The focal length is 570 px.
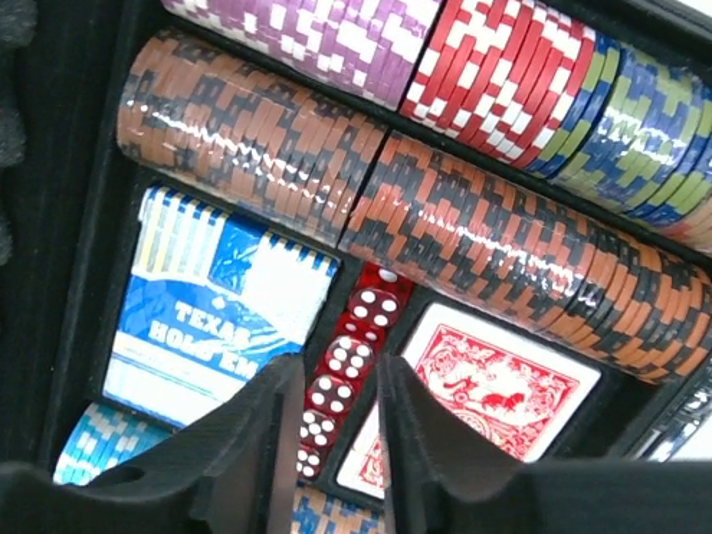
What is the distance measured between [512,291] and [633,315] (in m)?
0.035

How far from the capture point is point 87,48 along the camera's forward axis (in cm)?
15.4

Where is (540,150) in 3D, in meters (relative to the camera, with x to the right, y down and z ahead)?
(0.047, -0.030, 0.146)

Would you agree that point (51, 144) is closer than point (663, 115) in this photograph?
No

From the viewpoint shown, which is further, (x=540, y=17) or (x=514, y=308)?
(x=514, y=308)

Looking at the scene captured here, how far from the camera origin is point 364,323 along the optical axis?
192 mm

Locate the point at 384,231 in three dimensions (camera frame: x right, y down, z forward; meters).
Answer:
(0.008, -0.010, 0.157)

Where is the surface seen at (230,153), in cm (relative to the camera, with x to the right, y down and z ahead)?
(-3.3, -3.0, 15.3)

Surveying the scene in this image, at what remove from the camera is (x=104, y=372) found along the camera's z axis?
0.699 feet

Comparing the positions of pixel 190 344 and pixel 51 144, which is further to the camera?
pixel 190 344

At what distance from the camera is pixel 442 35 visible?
0.136m

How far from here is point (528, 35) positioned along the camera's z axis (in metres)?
0.136

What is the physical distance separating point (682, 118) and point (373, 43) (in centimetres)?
7.8

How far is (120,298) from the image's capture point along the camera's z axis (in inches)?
7.83

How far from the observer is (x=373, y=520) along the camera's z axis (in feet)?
0.738

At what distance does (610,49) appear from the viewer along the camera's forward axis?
13.9cm

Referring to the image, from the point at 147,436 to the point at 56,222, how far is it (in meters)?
0.091

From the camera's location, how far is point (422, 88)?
0.469 feet

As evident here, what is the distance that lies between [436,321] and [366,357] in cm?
2.8

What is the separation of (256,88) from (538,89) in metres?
0.073

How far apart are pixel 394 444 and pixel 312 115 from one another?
97 mm

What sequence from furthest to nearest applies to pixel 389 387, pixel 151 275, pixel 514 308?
pixel 151 275 > pixel 514 308 > pixel 389 387

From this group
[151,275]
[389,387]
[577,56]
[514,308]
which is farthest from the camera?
[151,275]
